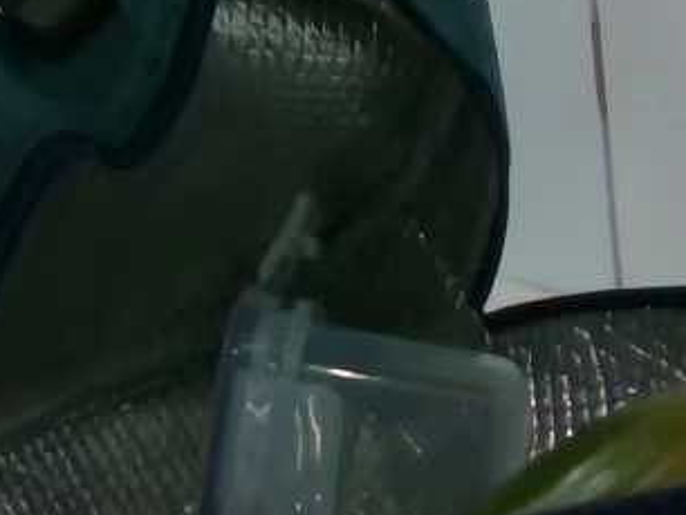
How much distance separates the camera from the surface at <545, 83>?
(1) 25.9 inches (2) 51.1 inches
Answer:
1
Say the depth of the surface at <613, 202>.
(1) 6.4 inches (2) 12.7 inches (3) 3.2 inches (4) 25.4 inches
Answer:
4
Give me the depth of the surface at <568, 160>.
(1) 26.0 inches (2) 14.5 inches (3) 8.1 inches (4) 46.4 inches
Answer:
1
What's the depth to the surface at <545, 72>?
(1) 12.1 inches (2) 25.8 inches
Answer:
2
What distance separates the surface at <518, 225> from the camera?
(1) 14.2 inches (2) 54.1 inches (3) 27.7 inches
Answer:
3
